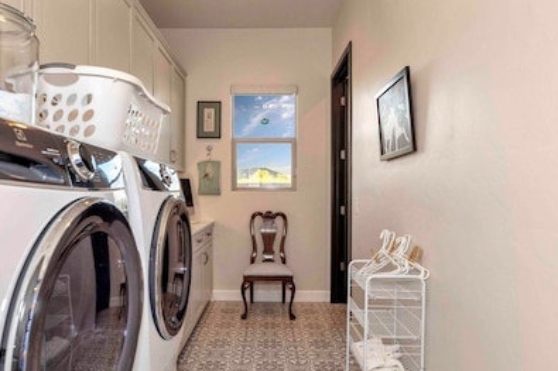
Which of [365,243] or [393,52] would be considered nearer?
[393,52]

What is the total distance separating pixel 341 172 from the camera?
3.88m

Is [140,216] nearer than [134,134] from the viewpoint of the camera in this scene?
Yes

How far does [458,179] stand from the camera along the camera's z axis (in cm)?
138

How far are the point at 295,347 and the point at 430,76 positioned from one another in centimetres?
204

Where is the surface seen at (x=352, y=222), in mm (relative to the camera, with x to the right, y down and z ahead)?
(592, 308, 3091)

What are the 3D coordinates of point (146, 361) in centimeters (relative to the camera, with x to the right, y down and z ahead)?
(-38, 51, 103)

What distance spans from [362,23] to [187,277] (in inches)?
86.5

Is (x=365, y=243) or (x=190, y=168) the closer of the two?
(x=365, y=243)

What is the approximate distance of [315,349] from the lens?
2700mm

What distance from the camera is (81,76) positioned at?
121cm

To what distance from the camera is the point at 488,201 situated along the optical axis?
1204 mm

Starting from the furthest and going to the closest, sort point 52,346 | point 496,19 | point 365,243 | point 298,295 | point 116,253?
1. point 298,295
2. point 365,243
3. point 496,19
4. point 116,253
5. point 52,346

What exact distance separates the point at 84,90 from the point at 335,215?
2.95 m

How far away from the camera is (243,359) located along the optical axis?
8.22 ft

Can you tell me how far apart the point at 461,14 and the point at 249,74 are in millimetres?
2823

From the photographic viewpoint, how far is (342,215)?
3.84 metres

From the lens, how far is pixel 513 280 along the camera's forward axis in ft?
3.52

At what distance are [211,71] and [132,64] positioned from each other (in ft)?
5.23

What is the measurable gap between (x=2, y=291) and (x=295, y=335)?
2.71 meters

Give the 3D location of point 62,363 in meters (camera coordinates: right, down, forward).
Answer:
(-0.44, 0.36, 0.72)

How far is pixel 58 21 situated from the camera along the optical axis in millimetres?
1603

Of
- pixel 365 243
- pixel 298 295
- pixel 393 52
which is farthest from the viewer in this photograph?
pixel 298 295
